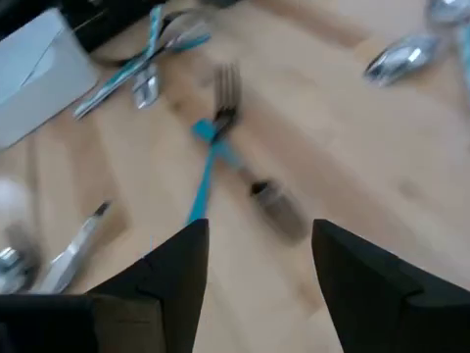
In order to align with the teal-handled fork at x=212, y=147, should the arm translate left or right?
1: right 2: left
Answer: 2: left
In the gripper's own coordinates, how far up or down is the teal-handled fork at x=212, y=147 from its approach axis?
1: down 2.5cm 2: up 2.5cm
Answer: 1: down 2.5cm
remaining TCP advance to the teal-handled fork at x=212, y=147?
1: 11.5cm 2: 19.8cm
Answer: 2: 19.8cm
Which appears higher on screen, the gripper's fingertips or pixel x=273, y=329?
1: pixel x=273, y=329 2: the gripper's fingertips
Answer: 2: the gripper's fingertips
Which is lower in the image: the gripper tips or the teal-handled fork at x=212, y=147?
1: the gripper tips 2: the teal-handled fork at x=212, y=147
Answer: 1: the gripper tips
